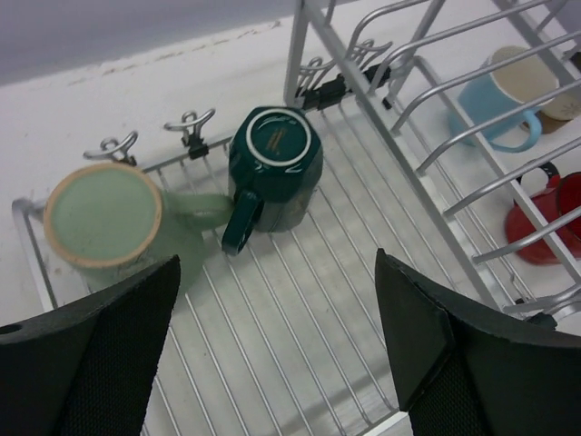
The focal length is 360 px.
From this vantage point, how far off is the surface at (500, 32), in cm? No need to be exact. 55 centimeters.
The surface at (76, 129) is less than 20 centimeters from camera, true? No.
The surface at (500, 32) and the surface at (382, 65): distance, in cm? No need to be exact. 50 centimeters.
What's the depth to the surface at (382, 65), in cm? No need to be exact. 20 centimeters.
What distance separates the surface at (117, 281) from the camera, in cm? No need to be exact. 23 centimeters.
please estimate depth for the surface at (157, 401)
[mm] 329 millimeters.
